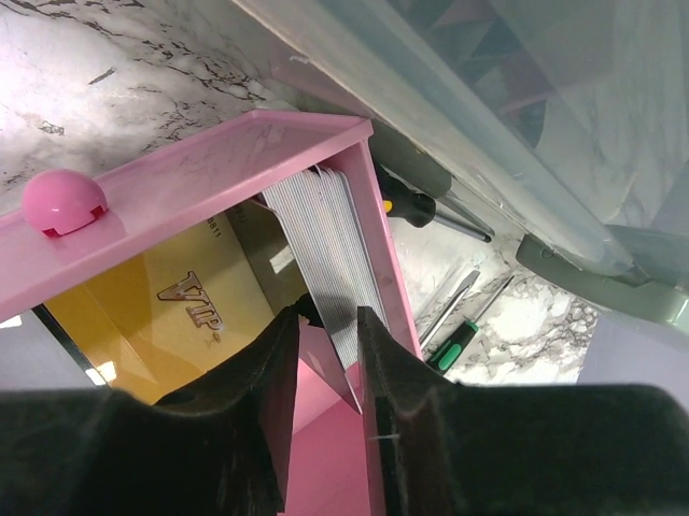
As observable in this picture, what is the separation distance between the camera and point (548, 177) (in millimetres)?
81

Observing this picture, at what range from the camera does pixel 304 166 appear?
10.5cm

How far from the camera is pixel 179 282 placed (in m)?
0.167

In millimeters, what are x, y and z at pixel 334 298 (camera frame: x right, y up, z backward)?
(-5, -12, -140)

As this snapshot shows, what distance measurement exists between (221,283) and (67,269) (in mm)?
96

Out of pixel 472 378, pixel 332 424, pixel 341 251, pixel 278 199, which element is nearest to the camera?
pixel 278 199

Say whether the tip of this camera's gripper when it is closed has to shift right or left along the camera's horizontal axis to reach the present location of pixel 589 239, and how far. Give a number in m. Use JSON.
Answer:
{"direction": "right", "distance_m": 0.066}

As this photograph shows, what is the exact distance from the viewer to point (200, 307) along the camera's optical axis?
17.5 cm

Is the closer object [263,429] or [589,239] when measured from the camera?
[263,429]

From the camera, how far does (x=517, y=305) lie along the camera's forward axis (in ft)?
1.097

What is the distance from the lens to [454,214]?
25.4 cm

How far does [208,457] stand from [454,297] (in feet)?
0.813

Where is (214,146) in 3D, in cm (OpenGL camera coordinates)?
(-4.3, 3.7, -13.6)

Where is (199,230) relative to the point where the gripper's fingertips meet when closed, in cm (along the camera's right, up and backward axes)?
(-5.3, 3.2, -1.7)

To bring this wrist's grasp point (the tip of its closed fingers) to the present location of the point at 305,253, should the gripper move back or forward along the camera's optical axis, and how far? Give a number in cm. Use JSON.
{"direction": "back", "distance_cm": 2.1}

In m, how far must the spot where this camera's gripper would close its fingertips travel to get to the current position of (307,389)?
0.095

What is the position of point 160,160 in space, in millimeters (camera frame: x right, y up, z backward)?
(-64, 34, -143)

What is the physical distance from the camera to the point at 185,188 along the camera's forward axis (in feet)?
0.337

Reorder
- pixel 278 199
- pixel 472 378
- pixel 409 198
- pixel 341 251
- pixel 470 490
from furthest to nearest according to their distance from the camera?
1. pixel 472 378
2. pixel 409 198
3. pixel 341 251
4. pixel 278 199
5. pixel 470 490

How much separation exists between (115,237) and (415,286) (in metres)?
0.194

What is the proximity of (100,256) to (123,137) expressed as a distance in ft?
0.265

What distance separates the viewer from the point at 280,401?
0.102 meters

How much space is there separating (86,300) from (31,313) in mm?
18

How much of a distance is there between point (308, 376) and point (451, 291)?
113 millimetres

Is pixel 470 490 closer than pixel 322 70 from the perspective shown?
Yes

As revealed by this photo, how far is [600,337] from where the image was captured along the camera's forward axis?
1.446ft

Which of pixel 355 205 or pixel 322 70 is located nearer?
pixel 322 70
